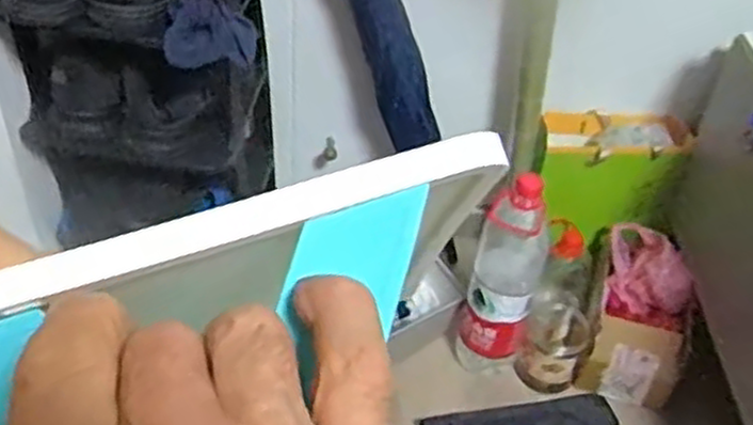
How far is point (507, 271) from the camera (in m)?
0.995
